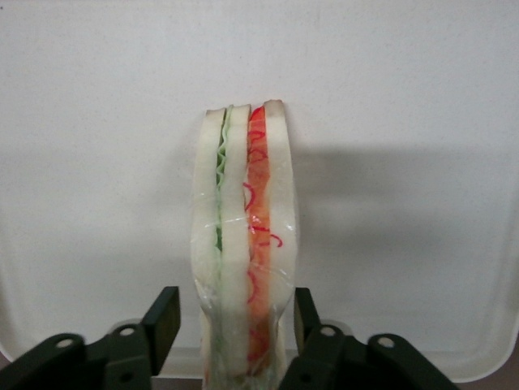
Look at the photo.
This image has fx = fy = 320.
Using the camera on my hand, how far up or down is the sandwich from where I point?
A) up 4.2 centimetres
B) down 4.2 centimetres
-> A)
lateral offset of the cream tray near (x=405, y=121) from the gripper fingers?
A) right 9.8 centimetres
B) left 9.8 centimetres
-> A)
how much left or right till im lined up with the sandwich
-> Right 0.5 centimetres.
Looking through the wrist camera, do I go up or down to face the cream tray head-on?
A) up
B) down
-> A)
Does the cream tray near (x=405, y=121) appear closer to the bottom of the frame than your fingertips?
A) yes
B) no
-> B)
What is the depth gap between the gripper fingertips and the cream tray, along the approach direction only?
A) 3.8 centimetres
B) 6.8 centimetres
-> A)
